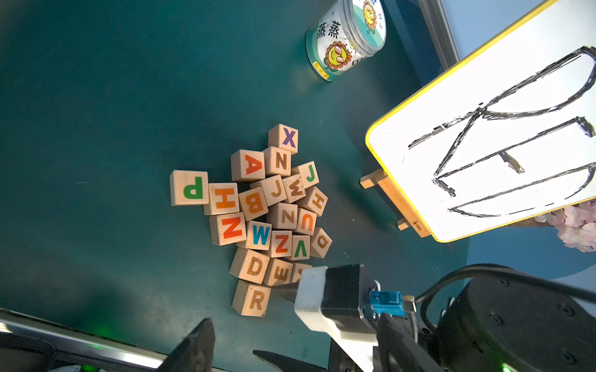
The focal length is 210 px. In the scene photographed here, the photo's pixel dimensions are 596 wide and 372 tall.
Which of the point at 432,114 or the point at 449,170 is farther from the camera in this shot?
the point at 449,170

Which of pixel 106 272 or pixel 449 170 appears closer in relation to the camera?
pixel 106 272

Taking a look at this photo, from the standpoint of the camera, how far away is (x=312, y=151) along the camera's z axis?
32.0 cm

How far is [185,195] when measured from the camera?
19.2cm

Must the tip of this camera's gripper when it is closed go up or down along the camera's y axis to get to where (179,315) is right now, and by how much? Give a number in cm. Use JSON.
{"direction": "down", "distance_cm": 5.6}

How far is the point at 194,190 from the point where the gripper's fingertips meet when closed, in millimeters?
150

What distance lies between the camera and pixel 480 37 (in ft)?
1.514

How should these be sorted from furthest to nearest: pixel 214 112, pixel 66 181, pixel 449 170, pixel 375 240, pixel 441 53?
pixel 441 53
pixel 375 240
pixel 449 170
pixel 214 112
pixel 66 181

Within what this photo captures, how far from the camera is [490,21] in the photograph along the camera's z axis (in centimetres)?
43.7

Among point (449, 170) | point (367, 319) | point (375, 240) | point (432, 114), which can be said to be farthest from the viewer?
point (375, 240)

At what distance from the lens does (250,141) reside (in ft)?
0.850

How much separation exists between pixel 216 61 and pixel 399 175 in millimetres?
314

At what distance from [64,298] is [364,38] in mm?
396

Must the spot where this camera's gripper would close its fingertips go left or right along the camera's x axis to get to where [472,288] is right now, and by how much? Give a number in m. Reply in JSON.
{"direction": "right", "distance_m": 0.125}

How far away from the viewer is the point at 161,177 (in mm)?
204

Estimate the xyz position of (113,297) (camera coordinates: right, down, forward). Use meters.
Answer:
(-0.156, 0.077, 0.180)

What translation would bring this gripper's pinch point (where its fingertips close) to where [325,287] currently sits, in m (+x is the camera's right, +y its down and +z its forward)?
(0.020, 0.001, 0.039)

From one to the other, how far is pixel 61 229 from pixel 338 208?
31.9 centimetres

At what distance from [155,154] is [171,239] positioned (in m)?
0.079

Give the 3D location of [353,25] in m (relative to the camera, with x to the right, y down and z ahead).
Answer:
(0.074, -0.208, 0.262)

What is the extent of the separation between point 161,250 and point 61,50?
0.561 ft

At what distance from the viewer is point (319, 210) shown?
0.288 meters

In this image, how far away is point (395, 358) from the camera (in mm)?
68

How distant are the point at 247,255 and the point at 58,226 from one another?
0.499 ft

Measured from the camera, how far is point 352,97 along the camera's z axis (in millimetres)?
380

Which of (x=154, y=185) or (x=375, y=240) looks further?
(x=375, y=240)

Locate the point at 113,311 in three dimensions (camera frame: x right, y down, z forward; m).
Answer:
(-0.156, 0.088, 0.180)
